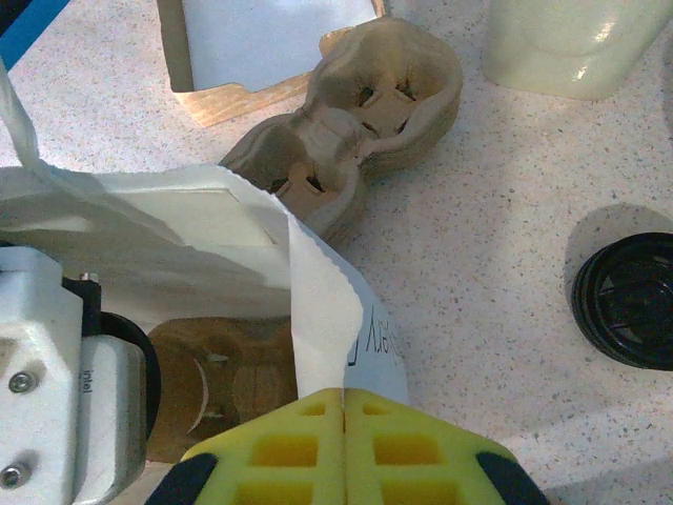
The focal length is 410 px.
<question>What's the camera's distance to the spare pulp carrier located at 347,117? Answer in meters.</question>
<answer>~0.306 meters</answer>
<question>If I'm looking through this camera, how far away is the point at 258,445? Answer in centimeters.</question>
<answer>~6.9 centimeters</answer>
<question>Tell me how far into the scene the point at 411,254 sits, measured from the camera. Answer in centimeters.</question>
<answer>~35.0 centimeters</answer>
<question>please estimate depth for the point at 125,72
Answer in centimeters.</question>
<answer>~47.8 centimeters</answer>
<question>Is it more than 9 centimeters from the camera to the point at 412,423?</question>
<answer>no</answer>
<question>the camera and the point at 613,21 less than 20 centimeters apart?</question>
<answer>no</answer>
